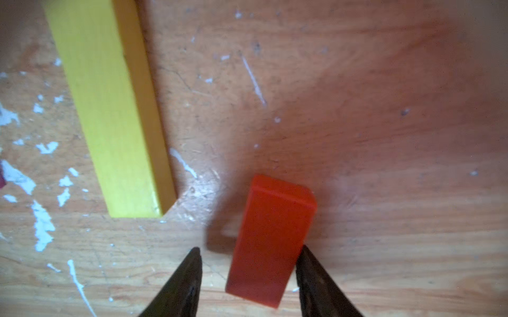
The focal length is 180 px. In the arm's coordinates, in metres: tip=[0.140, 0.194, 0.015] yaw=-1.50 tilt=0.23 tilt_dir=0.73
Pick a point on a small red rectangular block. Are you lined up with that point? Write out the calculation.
Small red rectangular block: at (272, 236)
Going straight down, the gripper lands at: (250, 257)
Offset right in the image ≈ 0.011 m
Offset up in the image ≈ 0.019 m
Image right, in the arm's axes = (cos(yaw), sin(yaw)) = (cos(-1.50), sin(-1.50)) = (0.071, -0.997)
Image up, in the arm's axes = (-sin(yaw), cos(yaw)) = (0.997, 0.071)
Move = offset right · image right + offset up · image up = 0.011 · (0.071, -0.997) + 0.019 · (0.997, 0.071) = (0.020, -0.010) m
Target = tip + move = (0.140, 0.194) + (0.020, -0.010) = (0.160, 0.184) m
Length of the move = √(0.020² + (-0.010)²) = 0.022 m
Lined up (within 0.02 m)? 0.022 ≥ 0.02, so no
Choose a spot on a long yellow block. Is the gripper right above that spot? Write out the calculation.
Long yellow block: at (109, 110)
Going straight down, the gripper lands at: (250, 257)
Offset right in the image ≈ -0.060 m
Offset up in the image ≈ 0.070 m
Image right, in the arm's axes = (cos(yaw), sin(yaw)) = (cos(-1.50), sin(-1.50)) = (0.071, -0.997)
Image up, in the arm's axes = (-sin(yaw), cos(yaw)) = (0.997, 0.071)
Move = offset right · image right + offset up · image up = -0.060 · (0.071, -0.997) + 0.070 · (0.997, 0.071) = (0.066, 0.065) m
Target = tip + move = (0.140, 0.194) + (0.066, 0.065) = (0.206, 0.259) m
Length of the move = √(0.066² + 0.065²) = 0.093 m
Lined up (within 0.02 m)? 0.093 ≥ 0.02, so no
